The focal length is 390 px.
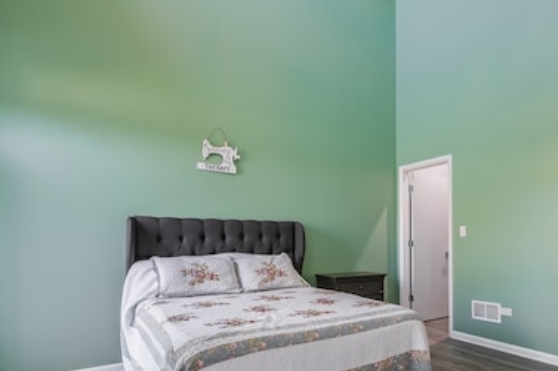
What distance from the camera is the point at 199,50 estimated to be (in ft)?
13.3

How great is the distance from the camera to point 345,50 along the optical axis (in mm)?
4823

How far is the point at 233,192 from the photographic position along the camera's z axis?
4.01 metres

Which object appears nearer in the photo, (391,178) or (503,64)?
(503,64)

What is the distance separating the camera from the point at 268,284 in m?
3.33

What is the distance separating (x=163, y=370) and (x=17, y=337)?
195 centimetres

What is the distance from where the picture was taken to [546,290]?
120 inches

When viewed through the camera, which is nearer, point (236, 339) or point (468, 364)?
point (236, 339)

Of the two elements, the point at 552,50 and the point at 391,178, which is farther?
the point at 391,178

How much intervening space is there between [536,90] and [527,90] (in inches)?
3.5

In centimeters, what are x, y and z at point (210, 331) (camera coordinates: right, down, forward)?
(-32, 73, 196)

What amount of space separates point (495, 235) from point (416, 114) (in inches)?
73.0

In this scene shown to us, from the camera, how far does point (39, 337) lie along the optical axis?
323 cm

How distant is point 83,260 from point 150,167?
924 millimetres

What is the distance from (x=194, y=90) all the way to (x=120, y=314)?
6.81 ft

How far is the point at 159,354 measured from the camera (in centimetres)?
203

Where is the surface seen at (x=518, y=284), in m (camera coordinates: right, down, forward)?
(2.27, 0.93, 3.30)

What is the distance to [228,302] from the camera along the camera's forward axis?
2.77 meters

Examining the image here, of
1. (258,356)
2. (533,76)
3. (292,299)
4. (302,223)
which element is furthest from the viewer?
(302,223)

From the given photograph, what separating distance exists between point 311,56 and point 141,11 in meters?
1.70

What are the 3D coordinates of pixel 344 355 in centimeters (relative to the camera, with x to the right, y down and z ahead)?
(36, 93, 203)

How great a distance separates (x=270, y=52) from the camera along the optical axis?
439cm

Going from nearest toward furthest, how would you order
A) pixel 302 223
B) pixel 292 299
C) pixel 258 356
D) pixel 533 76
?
pixel 258 356 < pixel 292 299 < pixel 533 76 < pixel 302 223
